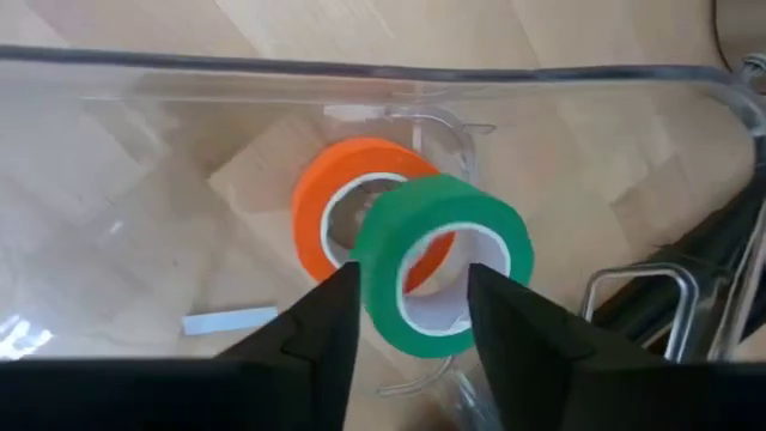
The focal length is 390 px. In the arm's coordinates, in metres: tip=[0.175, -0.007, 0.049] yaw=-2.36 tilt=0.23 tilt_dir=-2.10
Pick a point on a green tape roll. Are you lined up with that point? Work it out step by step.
Green tape roll: at (437, 205)
Spot straight below the gripper: (371, 212)
Error right in the picture ≈ 0.006 m
Error up in the picture ≈ 0.021 m
Picture right, in the arm's axes = (cos(yaw), sin(yaw)) = (cos(-2.36), sin(-2.36)) = (-0.710, -0.704)
Picture up, in the arm's axes = (-sin(yaw), cos(yaw)) = (0.704, -0.710)
Move = error right · picture right + error up · picture up = 0.006 · (-0.710, -0.704) + 0.021 · (0.704, -0.710) = (0.011, -0.019) m
Target = tip + move = (0.175, -0.007) + (0.011, -0.019) = (0.186, -0.026) m
Distance to move = √(0.011² + (-0.019)²) = 0.022 m
Lined up (within 0.02 m)? 0.022 ≥ 0.02, so no
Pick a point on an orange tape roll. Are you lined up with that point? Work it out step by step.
Orange tape roll: at (360, 161)
Spot straight below the gripper: (371, 212)
Error right in the picture ≈ -0.009 m
Error up in the picture ≈ 0.028 m
Picture right, in the arm's axes = (cos(yaw), sin(yaw)) = (cos(-2.36), sin(-2.36)) = (-0.710, -0.704)
Picture up, in the arm's axes = (-sin(yaw), cos(yaw)) = (0.704, -0.710)
Move = error right · picture right + error up · picture up = -0.009 · (-0.710, -0.704) + 0.028 · (0.704, -0.710) = (0.026, -0.014) m
Target = tip + move = (0.175, -0.007) + (0.026, -0.014) = (0.201, -0.021) m
Distance to move = √(0.026² + (-0.014)²) = 0.030 m
Lined up (within 0.02 m)? 0.030 ≥ 0.02, so no
